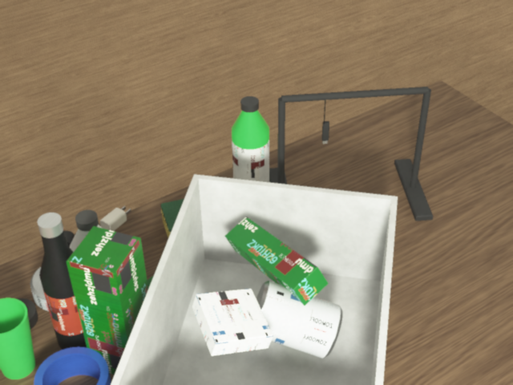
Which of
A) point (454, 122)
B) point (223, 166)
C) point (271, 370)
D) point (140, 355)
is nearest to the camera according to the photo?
point (140, 355)

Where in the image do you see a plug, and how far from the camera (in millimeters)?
[115,219], 1306 millimeters

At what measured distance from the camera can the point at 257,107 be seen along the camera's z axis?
127.7 cm

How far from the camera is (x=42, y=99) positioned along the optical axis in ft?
9.85

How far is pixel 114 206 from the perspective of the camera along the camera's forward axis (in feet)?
8.26

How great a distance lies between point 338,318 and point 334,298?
0.17m

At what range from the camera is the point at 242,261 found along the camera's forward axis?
1.25 m

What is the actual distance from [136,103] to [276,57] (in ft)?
2.09

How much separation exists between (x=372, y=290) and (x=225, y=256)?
23.8 centimetres

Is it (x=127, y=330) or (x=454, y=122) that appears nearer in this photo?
(x=127, y=330)

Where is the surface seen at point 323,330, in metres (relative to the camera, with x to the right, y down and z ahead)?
(0.087, 0.178, 1.008)

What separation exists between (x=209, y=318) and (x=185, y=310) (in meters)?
0.21

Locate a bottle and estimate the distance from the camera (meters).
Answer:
(59, 283), 1.030 meters

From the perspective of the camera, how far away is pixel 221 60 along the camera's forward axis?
3.21 m

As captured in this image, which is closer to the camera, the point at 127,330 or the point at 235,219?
the point at 127,330

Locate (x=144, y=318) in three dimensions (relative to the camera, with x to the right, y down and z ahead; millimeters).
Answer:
(-136, 154, 949)

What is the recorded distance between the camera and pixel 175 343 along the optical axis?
44.31 inches

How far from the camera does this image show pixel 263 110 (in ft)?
9.60

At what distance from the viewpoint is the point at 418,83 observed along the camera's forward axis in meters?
3.06
